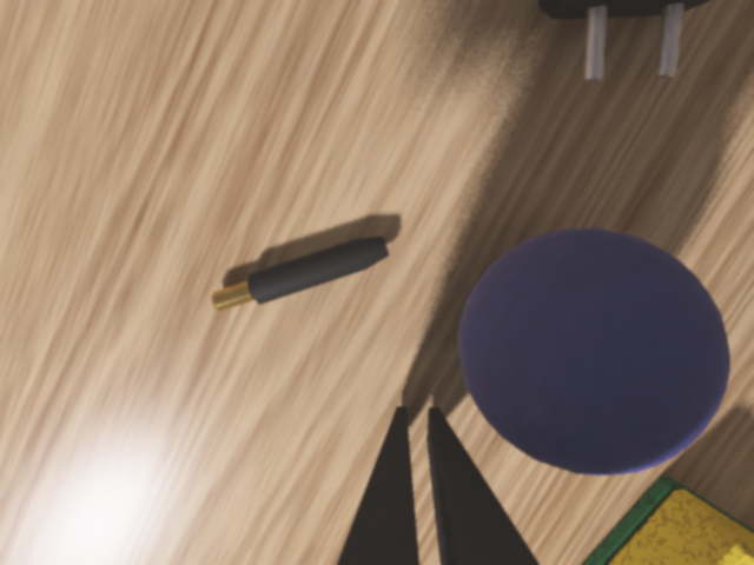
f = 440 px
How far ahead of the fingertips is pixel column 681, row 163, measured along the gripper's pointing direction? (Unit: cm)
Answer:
~1.6 centimeters
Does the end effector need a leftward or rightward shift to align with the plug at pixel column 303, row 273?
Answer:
left
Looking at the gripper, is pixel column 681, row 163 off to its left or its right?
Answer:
right
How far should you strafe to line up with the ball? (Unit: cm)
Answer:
right 2.8 centimeters
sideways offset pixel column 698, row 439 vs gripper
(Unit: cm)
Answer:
right 10.1 centimeters
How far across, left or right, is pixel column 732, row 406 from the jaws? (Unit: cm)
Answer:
right 11.1 centimeters
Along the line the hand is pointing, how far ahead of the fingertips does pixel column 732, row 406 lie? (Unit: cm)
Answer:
~2.1 centimeters
